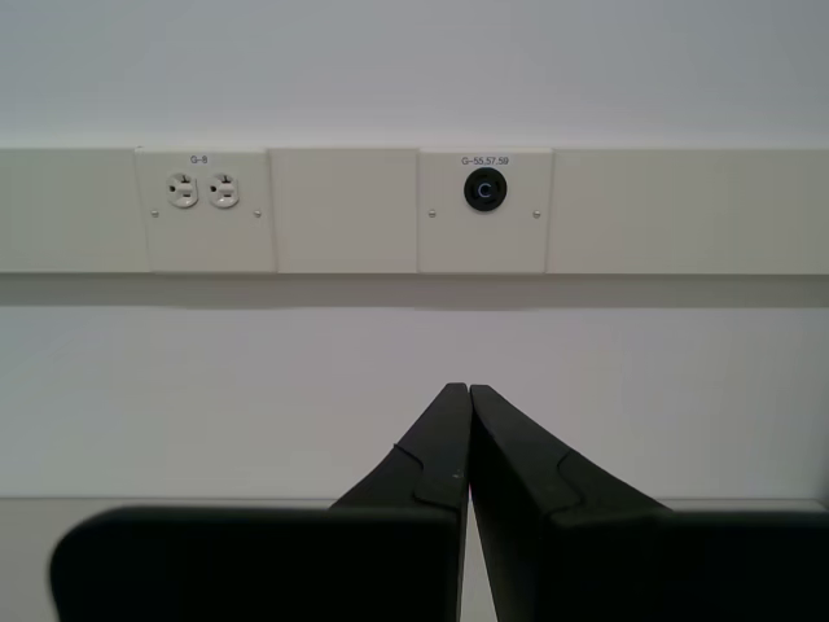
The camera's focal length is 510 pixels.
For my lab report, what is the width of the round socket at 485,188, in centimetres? 4.0cm
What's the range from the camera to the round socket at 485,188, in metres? 0.469m
